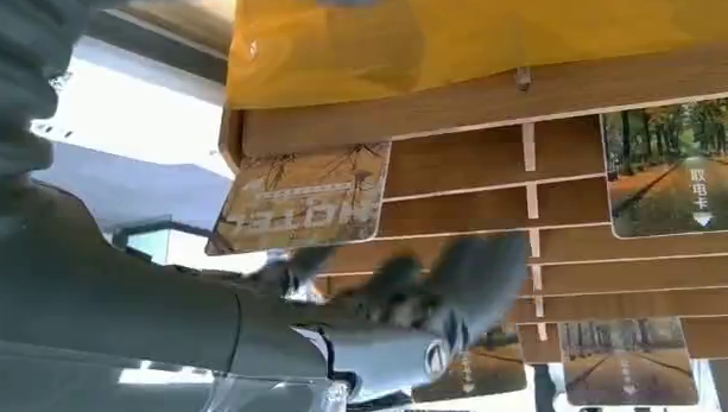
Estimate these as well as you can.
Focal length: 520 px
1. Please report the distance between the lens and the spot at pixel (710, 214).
0.159 m
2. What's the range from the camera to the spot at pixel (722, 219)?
0.158 m
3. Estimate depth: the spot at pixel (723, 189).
0.158 m
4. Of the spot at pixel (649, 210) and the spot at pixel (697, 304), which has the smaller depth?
the spot at pixel (649, 210)
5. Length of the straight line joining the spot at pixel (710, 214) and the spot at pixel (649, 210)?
0.019 m
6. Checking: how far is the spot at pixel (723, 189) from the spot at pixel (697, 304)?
0.103 m
